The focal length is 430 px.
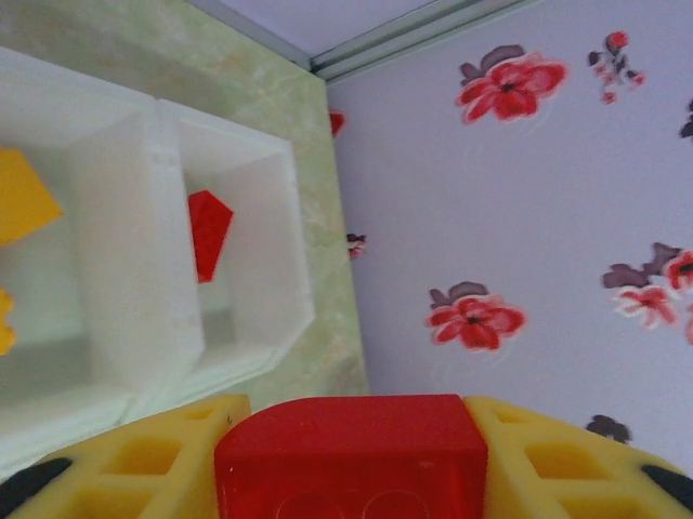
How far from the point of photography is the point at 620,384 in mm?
448

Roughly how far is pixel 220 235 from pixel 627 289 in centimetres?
40.9

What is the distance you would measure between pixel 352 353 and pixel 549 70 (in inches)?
15.40

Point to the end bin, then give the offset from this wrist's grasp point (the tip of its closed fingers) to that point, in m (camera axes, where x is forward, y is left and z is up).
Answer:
(277, 260), offset (0.240, 0.055, 0.029)

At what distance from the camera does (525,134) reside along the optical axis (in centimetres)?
47.7

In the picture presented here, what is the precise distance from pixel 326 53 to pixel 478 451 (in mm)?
579

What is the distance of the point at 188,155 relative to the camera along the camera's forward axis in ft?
0.991

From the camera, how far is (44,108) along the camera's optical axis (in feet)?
0.674

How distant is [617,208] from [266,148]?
1.193ft

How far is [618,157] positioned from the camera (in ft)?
1.428

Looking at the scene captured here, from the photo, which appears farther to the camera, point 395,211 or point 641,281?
point 395,211

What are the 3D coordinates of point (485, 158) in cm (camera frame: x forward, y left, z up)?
(49.9, -16.4, 11.9)

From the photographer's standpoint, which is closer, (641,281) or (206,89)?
(206,89)

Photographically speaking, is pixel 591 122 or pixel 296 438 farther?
pixel 591 122

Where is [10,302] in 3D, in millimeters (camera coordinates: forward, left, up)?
(199, 159, -20)

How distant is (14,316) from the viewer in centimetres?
22.5

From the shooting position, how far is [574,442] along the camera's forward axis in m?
0.069

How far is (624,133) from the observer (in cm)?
43.2
